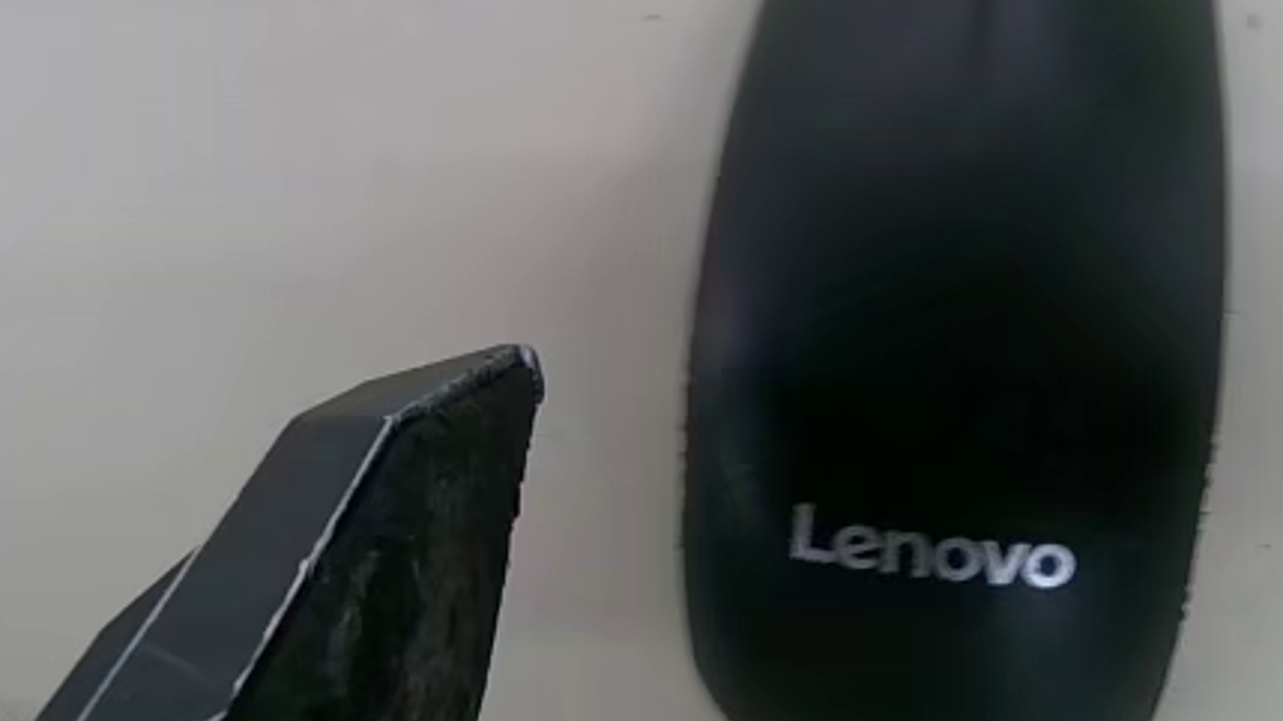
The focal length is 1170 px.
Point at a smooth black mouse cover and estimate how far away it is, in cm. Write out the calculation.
Location: (958, 336)
Edges: (693, 326), (1215, 365)
Apparent size = √((1215 − 693)² + (365 − 326)²) = 523 px
Real size ≈ 5.3 cm
Depth = focal length × real size ÷ apparent size = 1170 × 5.3 ÷ 523 = 11.9 cm
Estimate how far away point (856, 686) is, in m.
0.111
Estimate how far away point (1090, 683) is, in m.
0.111
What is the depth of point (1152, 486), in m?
0.110
